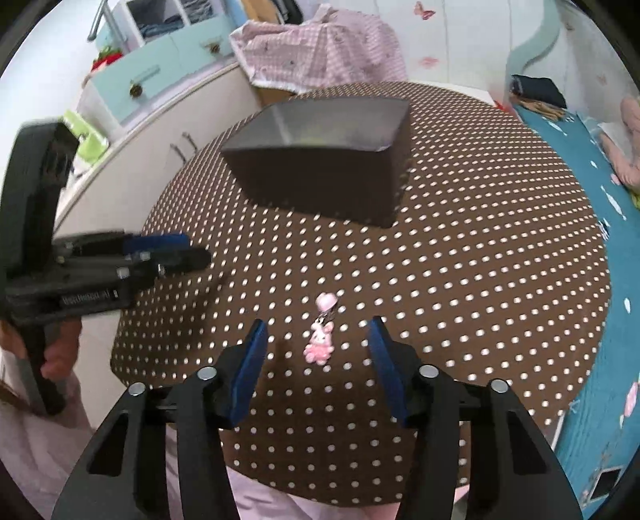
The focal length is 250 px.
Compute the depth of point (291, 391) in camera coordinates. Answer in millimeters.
about 136 mm
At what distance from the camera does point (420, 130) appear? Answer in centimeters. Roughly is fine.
about 25 cm
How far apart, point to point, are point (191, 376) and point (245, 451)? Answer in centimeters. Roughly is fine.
about 9 cm
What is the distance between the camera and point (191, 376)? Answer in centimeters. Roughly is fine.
about 7 cm
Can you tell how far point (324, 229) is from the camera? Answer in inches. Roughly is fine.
about 8 in
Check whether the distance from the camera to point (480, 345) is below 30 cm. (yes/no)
yes
